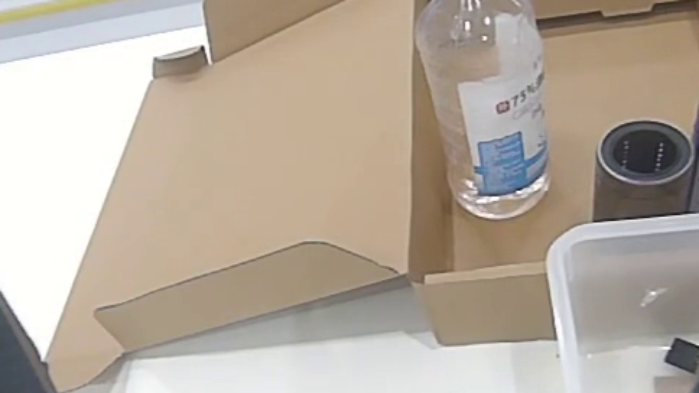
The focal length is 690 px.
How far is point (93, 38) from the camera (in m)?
2.476
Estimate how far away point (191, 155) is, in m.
0.540
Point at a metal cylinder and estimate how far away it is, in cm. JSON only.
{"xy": [641, 163], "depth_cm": 40.0}
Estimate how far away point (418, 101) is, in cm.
46.1
